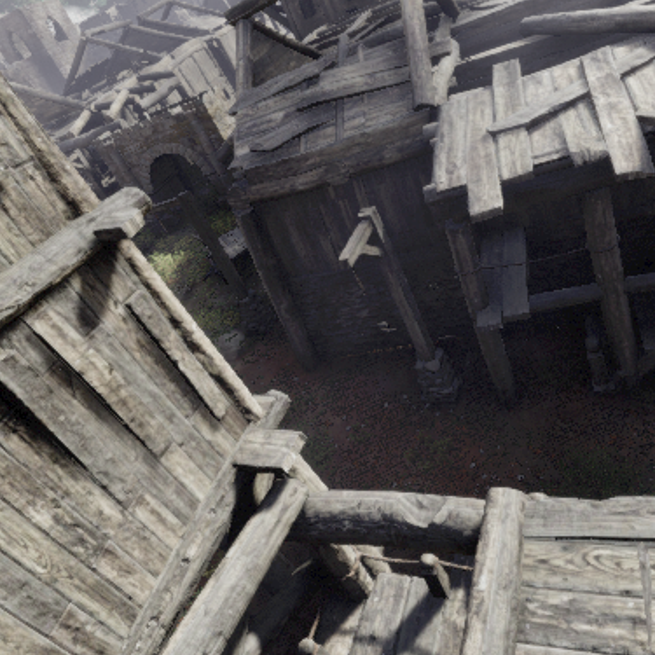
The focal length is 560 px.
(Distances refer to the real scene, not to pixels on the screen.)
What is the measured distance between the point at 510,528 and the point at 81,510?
3423 millimetres

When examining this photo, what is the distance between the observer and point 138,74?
32.0m

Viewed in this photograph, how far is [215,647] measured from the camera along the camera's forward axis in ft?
15.8

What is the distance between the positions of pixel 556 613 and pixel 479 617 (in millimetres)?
544

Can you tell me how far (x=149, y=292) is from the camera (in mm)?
5381

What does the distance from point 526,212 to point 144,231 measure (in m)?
21.4

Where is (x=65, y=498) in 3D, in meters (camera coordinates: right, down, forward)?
(-1.96, 1.26, 4.57)

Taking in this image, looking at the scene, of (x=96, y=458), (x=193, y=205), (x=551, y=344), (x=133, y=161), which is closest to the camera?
(x=96, y=458)

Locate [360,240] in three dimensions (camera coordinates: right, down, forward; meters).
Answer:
(0.59, -1.55, 9.50)

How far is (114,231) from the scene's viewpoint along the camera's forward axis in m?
4.71

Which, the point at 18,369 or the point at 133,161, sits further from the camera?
the point at 133,161

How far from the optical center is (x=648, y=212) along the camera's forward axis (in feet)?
33.6

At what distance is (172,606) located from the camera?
17.1 feet

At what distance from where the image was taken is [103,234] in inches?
188

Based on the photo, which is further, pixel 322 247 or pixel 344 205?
pixel 322 247

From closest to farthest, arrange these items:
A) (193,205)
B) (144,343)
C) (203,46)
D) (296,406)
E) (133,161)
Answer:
(144,343) < (296,406) < (193,205) < (133,161) < (203,46)

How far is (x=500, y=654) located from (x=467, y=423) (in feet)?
25.8

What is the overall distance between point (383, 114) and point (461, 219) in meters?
3.29

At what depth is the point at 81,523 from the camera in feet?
15.3

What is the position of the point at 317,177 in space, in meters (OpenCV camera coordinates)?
(-0.20, -3.25, 11.66)

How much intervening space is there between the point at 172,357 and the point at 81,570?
183cm

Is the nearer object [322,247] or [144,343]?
[144,343]

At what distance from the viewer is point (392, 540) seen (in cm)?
581
